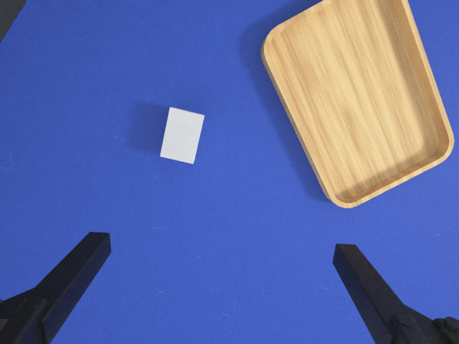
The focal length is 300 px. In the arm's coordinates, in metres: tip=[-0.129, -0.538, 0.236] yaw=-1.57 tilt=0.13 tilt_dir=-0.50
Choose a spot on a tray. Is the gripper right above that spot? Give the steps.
Tray: at (359, 95)
Going straight down, the gripper lands at: (215, 165)
Error right in the picture ≈ 0.160 m
Error up in the picture ≈ 0.087 m
Picture right, in the arm's axes = (cos(yaw), sin(yaw)) = (cos(-1.57), sin(-1.57)) = (0.001, -1.000)
Picture up, in the arm's axes = (-sin(yaw), cos(yaw)) = (1.000, 0.001)
Move = error right × picture right + error up × picture up = 0.160 × (0.001, -1.000) + 0.087 × (1.000, 0.001) = (0.087, -0.160) m
New position = tip + move = (-0.129, -0.538) + (0.087, -0.160) = (-0.042, -0.698) m
Distance to move = √(0.087² + (-0.160)²) = 0.182 m
Lined up (within 0.02 m)? 0.182 ≥ 0.02, so no
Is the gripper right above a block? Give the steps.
Block: at (182, 135)
Going straight down, the gripper lands at: (215, 165)
Error right in the picture ≈ -0.036 m
Error up in the picture ≈ 0.036 m
Picture right, in the arm's axes = (cos(yaw), sin(yaw)) = (cos(-1.57), sin(-1.57)) = (0.001, -1.000)
Picture up, in the arm's axes = (-sin(yaw), cos(yaw)) = (1.000, 0.001)
Move = error right × picture right + error up × picture up = -0.036 × (0.001, -1.000) + 0.036 × (1.000, 0.001) = (0.036, 0.036) m
New position = tip + move = (-0.129, -0.538) + (0.036, 0.036) = (-0.093, -0.502) m
Distance to move = √(0.036² + 0.036²) = 0.051 m
Lined up (within 0.02 m)? 0.051 ≥ 0.02, so no
